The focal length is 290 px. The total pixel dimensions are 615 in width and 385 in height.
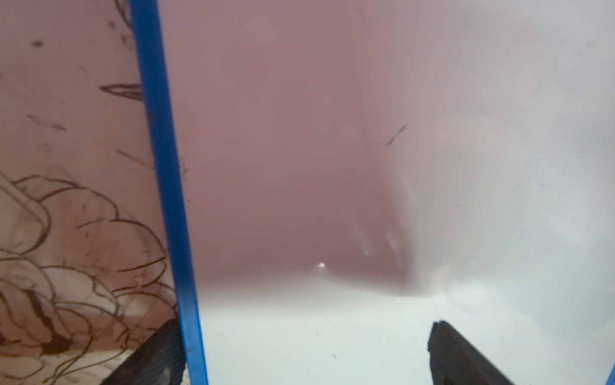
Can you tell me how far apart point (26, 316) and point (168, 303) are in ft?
0.118

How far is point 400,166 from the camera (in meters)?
0.086

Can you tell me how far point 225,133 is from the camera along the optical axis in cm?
7.4

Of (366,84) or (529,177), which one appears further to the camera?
(529,177)

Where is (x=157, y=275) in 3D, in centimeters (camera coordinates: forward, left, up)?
(8.6, 4.3, -2.2)

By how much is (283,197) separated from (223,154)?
2.0 centimetres

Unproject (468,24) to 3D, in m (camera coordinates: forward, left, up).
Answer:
(0.072, -0.041, 0.041)

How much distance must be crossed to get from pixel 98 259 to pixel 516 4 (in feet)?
0.416

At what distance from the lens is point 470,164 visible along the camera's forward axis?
90mm

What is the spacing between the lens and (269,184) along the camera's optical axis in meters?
0.081

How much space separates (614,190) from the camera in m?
0.103

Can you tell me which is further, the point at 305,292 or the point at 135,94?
the point at 305,292

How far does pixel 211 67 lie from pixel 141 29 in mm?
16

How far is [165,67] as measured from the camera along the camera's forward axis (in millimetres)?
65

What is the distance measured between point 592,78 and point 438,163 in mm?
50

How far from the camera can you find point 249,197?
8.2 centimetres

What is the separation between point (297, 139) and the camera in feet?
0.254

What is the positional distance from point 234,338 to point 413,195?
0.073m

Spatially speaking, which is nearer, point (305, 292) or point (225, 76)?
point (225, 76)

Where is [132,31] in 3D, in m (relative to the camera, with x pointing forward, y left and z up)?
(0.062, 0.038, 0.033)

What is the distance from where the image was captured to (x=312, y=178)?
0.083 metres
